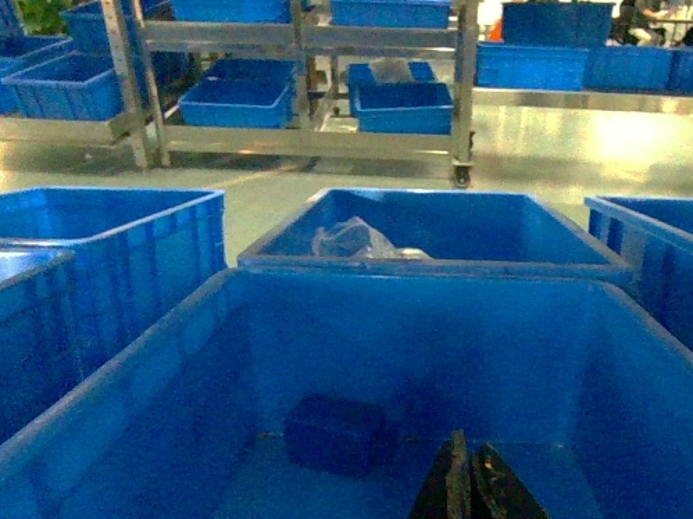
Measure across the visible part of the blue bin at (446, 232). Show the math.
True size: about 34.2 cm
Edges: (279, 226), (593, 239)
Apparent size = sqrt((593 - 279)^2 + (239 - 226)^2) = 314 px
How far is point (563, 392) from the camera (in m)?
0.487
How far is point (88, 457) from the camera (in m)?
0.251
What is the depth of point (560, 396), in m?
0.489
